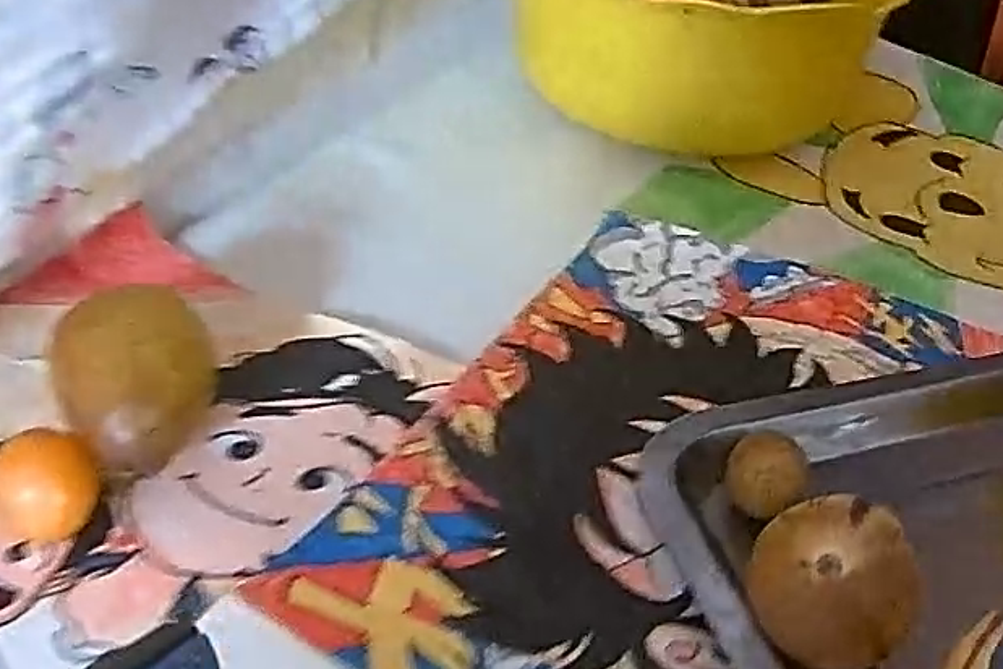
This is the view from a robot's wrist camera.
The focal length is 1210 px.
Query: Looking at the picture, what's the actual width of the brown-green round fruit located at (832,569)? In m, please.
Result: 0.047
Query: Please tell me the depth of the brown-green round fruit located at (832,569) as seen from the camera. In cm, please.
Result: 31.4
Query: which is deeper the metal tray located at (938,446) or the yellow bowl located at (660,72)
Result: yellow bowl
